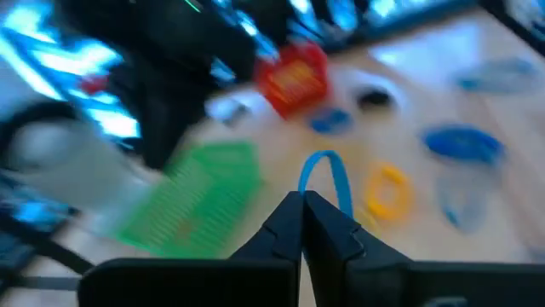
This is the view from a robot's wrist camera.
Q: Estimate the true distance between the point at (320, 172) and the point at (105, 206).
A: The distance is about 32.6 centimeters.
Q: Range to the point at (526, 255)?
A: 17.4 centimeters or so.
Q: What depth does the camera see the point at (320, 172) at?
A: That's 31.7 centimeters.
